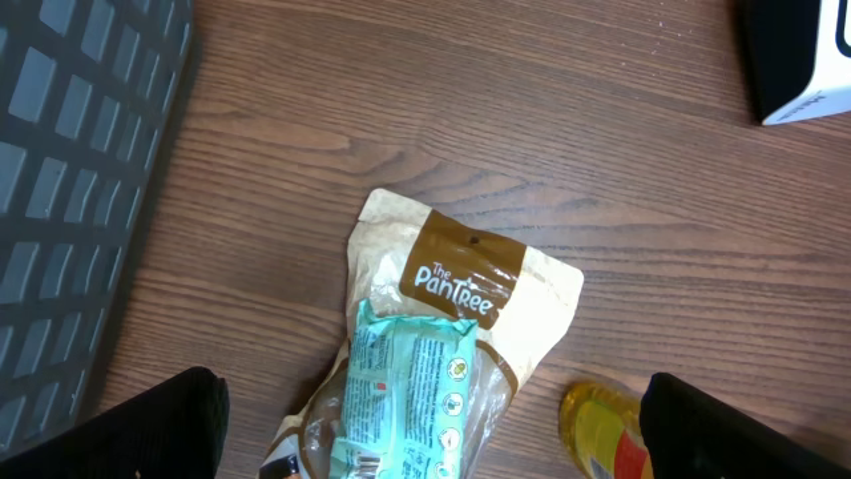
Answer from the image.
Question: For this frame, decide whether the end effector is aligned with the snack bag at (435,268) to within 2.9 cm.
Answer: No

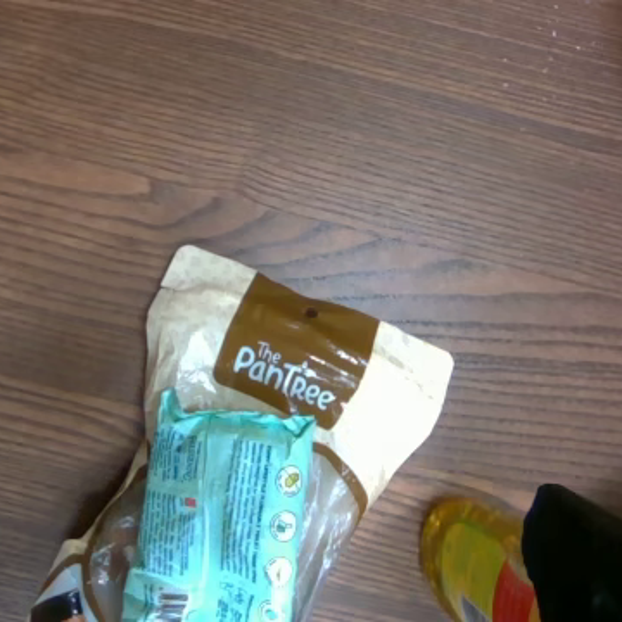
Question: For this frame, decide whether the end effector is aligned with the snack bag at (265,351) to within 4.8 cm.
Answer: No

